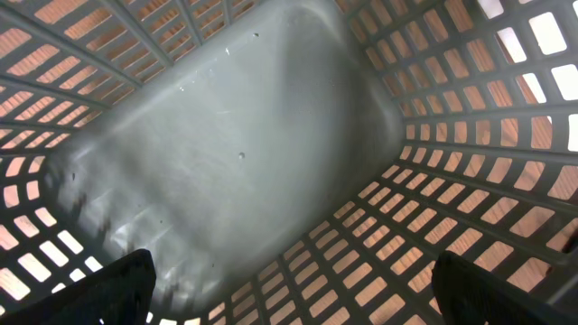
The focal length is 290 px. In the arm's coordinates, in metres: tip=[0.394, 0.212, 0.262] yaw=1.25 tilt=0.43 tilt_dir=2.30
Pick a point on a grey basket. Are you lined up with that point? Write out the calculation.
Grey basket: pixel (236, 153)
Going straight down, the gripper lands at: (242, 173)
Gap right in the picture ≈ -0.007 m
Gap up in the picture ≈ 0.023 m
Picture right, in the arm's axes = (cos(yaw), sin(yaw)) = (cos(1.25), sin(1.25)) = (0.315, 0.949)
Picture up, in the arm's axes = (-sin(yaw), cos(yaw)) = (-0.949, 0.315)
Move = gap right × picture right + gap up × picture up = -0.007 × (0.315, 0.949) + 0.023 × (-0.949, 0.315) = (-0.024, 0.001) m
Goal = tip + move = (0.394, 0.212) + (-0.024, 0.001) = (0.370, 0.213) m
Length of the move = √((-0.024)² + 0.001²) = 0.024 m
Lined up (within 0.02 m)? 0.024 ≥ 0.02, so no
